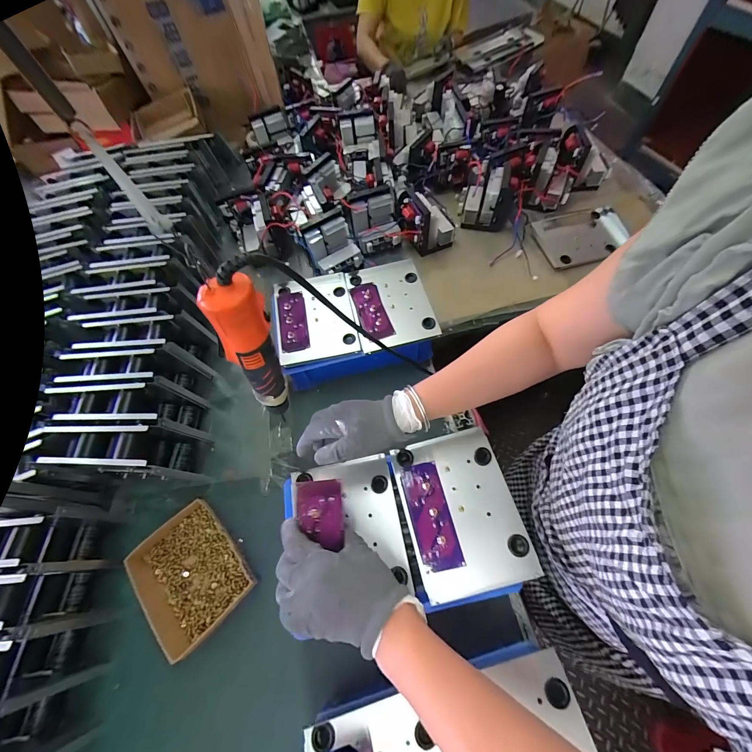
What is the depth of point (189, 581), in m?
0.476
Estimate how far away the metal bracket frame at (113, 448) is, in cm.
53.3
